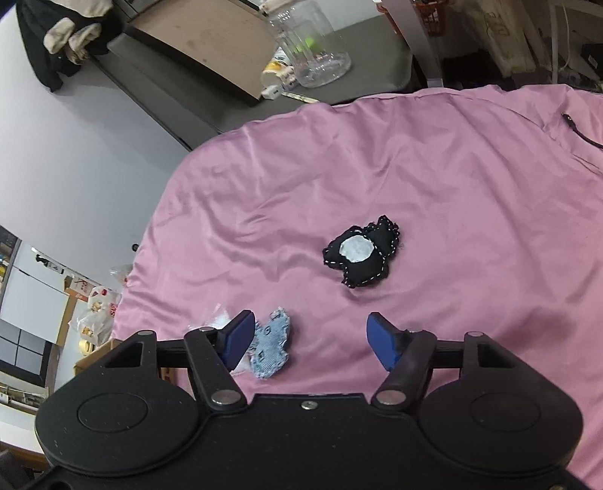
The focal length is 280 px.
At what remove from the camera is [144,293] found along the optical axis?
0.410m

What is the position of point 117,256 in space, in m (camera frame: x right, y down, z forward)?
(-0.993, 0.041, 1.209)

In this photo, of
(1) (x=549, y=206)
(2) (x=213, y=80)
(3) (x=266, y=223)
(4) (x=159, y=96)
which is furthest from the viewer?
(4) (x=159, y=96)

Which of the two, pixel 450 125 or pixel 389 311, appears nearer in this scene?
pixel 389 311

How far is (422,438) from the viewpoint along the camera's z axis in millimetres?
42

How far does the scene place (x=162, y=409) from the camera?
47mm

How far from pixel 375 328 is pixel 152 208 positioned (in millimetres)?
1557

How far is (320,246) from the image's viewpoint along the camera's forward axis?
0.272 meters

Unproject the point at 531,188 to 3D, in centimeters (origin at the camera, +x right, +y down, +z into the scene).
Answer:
(19.2, -5.2, 18.3)

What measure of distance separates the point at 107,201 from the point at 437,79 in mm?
1456

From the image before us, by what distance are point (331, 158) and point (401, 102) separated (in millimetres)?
114

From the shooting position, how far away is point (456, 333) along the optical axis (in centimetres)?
17.3

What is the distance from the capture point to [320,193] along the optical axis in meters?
0.304

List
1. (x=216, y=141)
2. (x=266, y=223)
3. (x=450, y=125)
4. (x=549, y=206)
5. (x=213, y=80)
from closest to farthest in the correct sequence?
(x=549, y=206) < (x=450, y=125) < (x=266, y=223) < (x=216, y=141) < (x=213, y=80)

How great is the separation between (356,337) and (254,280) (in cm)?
13.3

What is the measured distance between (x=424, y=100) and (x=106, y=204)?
1438 mm

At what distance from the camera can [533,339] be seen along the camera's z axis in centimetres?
14.0

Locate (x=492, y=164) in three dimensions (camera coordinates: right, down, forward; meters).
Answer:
(0.160, -0.074, 0.201)

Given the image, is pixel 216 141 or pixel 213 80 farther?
pixel 213 80

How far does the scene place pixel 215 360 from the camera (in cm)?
7.3

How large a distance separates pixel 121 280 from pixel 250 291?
1183mm

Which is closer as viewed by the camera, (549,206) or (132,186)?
(549,206)

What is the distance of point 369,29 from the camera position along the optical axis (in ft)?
1.730
